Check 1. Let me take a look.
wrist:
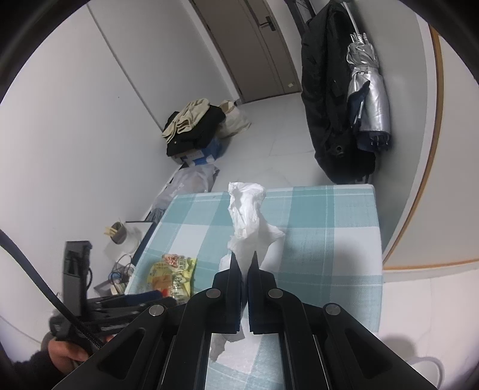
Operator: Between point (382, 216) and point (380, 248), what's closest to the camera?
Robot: Point (380, 248), by the look of it.
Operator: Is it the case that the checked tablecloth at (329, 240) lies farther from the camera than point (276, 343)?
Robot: Yes.
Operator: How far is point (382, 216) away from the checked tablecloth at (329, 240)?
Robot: It's about 23.6 centimetres.
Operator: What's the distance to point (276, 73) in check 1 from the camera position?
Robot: Close to 181.5 centimetres.
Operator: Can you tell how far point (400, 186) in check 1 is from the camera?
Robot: Roughly 23.3 centimetres.
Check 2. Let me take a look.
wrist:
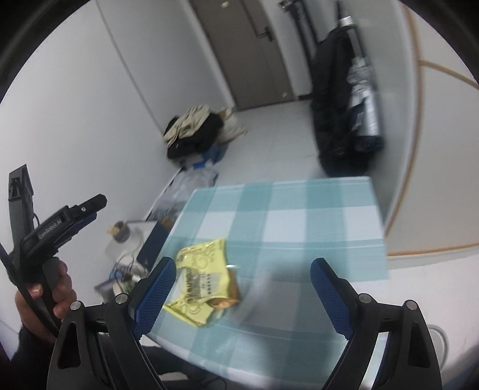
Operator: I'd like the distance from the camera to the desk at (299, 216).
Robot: The depth is 32.7 centimetres.
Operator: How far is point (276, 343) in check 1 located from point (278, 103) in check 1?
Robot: Close to 211.1 centimetres.
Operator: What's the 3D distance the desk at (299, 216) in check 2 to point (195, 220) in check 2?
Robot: roughly 23.1 centimetres
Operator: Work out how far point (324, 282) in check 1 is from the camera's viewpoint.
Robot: Close to 19.8 centimetres.
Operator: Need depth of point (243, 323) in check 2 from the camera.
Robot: Maybe 23.1 centimetres.
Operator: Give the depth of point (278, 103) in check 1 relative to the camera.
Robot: It's about 179.4 centimetres away.
